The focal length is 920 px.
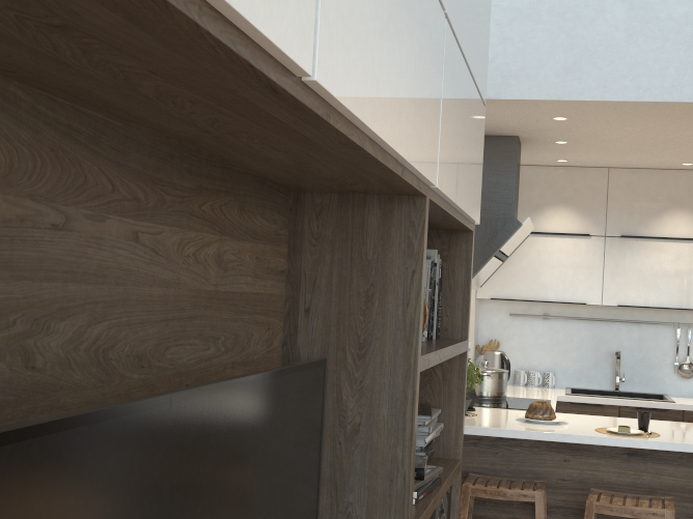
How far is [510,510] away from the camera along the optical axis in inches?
175

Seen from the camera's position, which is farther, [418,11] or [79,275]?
[418,11]

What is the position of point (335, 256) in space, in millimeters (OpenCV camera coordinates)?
(-24, -7, 2076)

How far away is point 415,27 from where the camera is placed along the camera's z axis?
5.58 feet

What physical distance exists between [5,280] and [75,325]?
17 centimetres

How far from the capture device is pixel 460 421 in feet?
9.79

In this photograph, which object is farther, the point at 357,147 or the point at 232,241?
the point at 232,241

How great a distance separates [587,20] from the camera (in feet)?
13.9

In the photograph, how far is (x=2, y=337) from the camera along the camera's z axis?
1.08m

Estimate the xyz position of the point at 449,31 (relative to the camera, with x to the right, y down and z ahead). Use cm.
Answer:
(24, -53, 213)

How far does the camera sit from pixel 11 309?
1095 millimetres

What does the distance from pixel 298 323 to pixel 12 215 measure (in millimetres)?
1055

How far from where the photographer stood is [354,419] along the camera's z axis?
2.05 m

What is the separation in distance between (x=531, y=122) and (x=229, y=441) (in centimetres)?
375

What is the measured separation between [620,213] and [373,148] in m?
5.03

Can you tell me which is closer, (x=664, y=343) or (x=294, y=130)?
(x=294, y=130)

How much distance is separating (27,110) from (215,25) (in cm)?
38

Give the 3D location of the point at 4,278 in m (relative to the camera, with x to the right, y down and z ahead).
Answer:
(-0.39, 0.02, 1.08)

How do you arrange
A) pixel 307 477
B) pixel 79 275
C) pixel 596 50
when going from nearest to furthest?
pixel 79 275
pixel 307 477
pixel 596 50

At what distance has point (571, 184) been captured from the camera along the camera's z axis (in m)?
6.26

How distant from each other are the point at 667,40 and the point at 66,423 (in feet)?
12.6

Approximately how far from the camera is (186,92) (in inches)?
42.8

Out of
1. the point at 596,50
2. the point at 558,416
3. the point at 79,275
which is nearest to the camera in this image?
the point at 79,275
